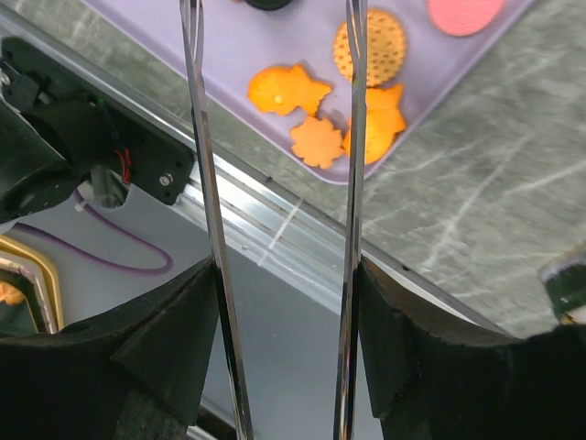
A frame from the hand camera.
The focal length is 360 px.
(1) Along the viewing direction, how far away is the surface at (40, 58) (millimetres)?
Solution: The depth is 317 millimetres.
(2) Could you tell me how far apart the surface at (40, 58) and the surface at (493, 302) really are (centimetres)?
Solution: Looks like 46.5 centimetres.
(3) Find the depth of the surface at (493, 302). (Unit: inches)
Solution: Depth: 13.0 inches.
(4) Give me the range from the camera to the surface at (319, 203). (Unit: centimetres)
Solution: The surface at (319, 203) sits about 32.9 centimetres away.
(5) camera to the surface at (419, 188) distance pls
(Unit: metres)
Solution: About 0.293 metres from the camera.
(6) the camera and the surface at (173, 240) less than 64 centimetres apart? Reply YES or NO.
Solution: YES
